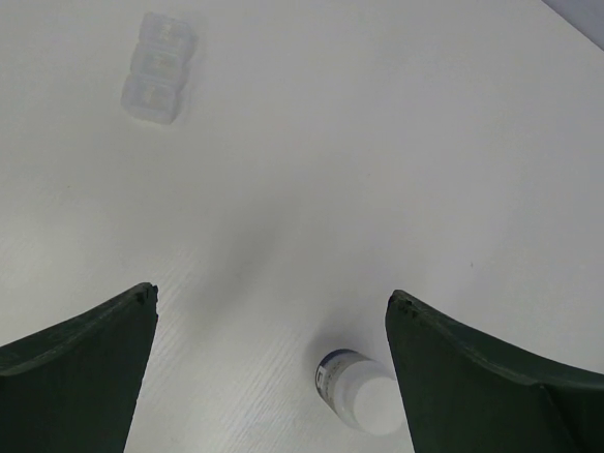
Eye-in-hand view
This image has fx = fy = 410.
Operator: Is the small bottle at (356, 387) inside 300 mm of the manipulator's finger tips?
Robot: yes
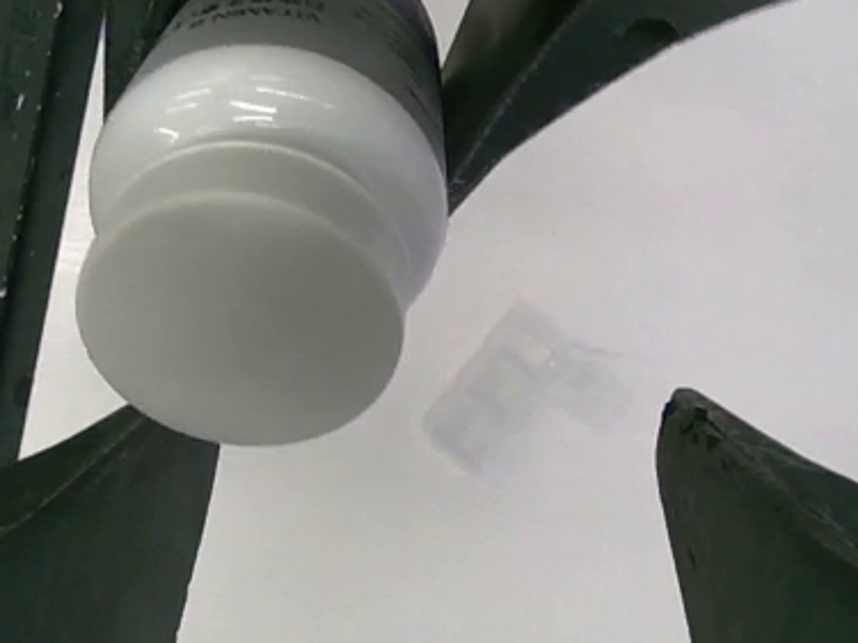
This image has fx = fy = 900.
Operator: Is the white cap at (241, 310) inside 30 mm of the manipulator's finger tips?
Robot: no
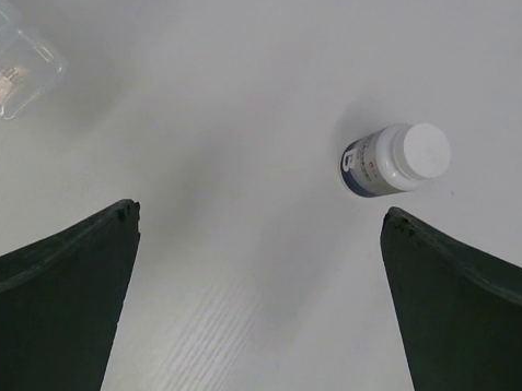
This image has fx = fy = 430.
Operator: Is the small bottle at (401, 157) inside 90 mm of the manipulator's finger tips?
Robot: no
